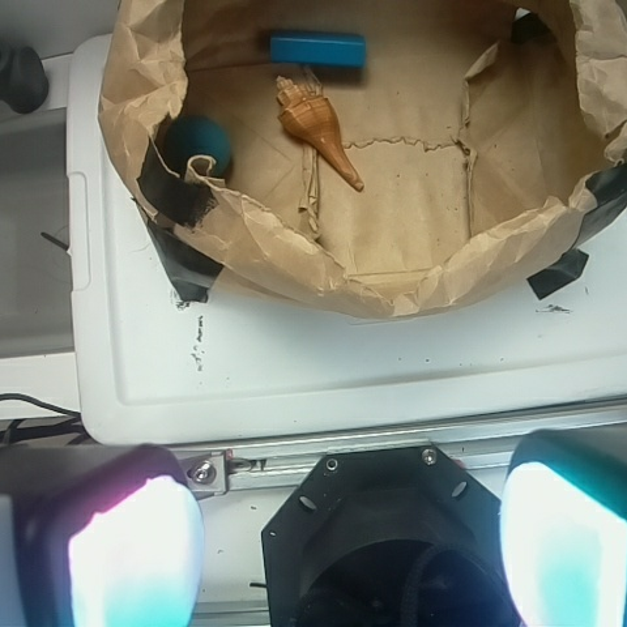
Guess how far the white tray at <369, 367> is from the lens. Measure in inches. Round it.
Estimated at 11 in.

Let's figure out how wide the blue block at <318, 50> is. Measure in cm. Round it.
About 2 cm, judging by the image.

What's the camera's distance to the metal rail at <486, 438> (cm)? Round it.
Depth: 28 cm.

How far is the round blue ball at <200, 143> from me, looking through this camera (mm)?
That's 272 mm.

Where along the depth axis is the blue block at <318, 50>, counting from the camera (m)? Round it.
About 0.27 m from the camera.

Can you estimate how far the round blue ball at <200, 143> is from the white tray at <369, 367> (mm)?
approx 181 mm

